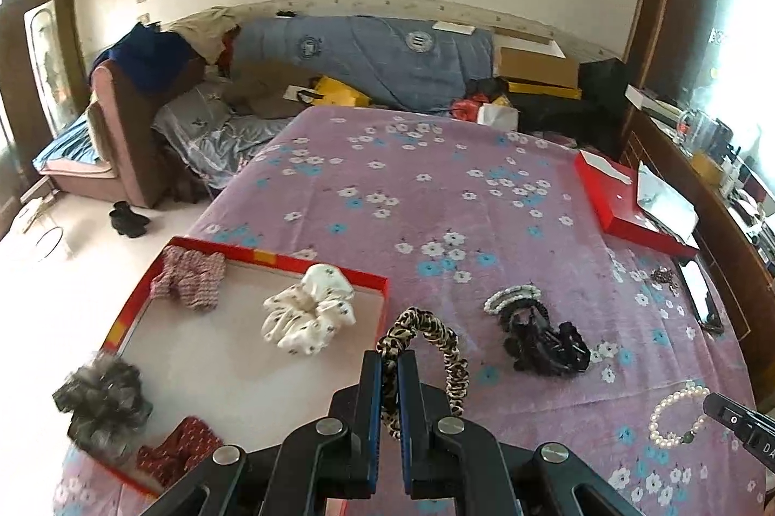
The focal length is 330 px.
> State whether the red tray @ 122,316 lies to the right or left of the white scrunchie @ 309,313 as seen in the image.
left
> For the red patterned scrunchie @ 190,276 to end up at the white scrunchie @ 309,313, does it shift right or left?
right
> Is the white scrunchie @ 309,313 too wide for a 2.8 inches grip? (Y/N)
Y.
